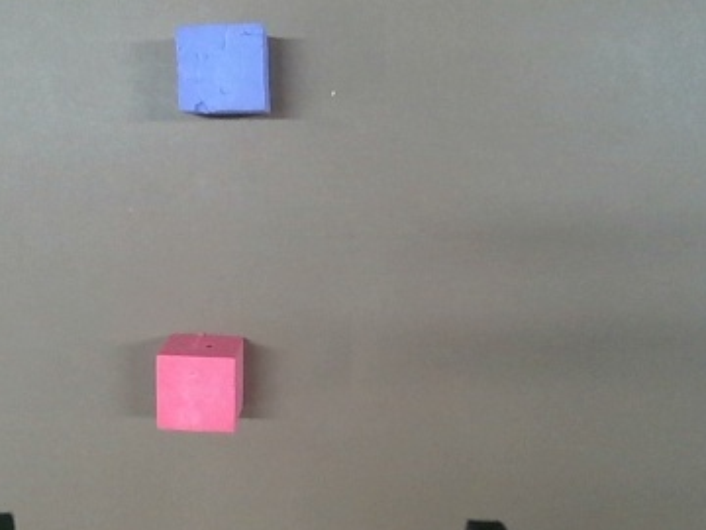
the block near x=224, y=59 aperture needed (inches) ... 2.4
